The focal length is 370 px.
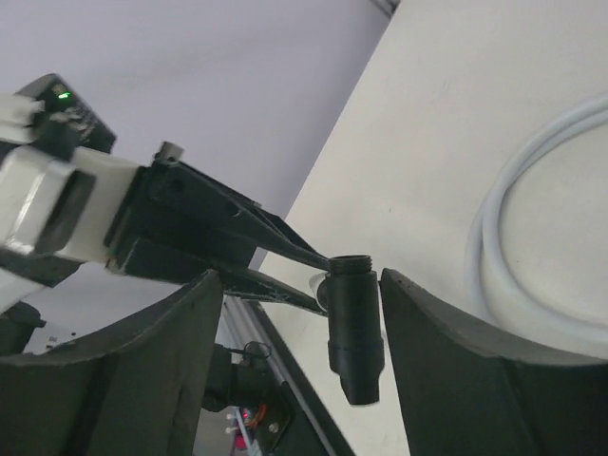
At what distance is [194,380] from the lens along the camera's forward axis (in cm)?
10.9

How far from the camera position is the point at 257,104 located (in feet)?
2.49

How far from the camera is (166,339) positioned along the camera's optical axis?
3.48 inches

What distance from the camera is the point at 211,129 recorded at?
74.1cm

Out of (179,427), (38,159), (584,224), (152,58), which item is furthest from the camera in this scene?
(152,58)

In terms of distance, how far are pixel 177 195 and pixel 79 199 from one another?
0.05 m

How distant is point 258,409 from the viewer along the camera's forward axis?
574 mm

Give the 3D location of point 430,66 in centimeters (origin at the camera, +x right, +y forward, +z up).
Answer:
(20.0, 58.4, 26.3)

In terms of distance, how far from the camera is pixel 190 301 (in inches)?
4.21

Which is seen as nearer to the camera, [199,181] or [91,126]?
[199,181]

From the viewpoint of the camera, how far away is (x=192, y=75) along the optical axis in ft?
2.28

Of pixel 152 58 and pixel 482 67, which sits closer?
pixel 482 67

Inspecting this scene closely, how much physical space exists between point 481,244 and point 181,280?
1.020ft

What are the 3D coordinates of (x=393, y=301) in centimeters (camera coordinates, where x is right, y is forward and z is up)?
(3.0, 12.5, -2.3)

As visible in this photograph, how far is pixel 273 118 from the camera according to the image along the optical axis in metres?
0.78

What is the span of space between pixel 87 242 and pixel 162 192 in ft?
0.15

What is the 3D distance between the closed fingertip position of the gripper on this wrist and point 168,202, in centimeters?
9.6

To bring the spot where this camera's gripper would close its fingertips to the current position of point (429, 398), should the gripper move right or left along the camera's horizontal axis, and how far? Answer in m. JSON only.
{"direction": "right", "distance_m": 0.032}

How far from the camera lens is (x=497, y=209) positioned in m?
0.38

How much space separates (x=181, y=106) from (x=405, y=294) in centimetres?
70.2

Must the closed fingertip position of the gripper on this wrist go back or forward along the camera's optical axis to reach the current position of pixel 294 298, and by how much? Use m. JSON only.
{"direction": "forward", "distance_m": 0.080}

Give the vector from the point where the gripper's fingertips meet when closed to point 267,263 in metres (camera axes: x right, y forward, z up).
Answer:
(-0.078, 0.633, -0.047)

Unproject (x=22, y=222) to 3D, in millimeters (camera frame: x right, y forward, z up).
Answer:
(-118, 153, 4)

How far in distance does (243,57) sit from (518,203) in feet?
1.89

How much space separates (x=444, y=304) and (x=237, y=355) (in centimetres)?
59.2

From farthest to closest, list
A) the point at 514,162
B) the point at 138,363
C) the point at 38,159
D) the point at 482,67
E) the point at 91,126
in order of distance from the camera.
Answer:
1. the point at 482,67
2. the point at 514,162
3. the point at 91,126
4. the point at 38,159
5. the point at 138,363

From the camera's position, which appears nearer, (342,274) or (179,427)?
(179,427)
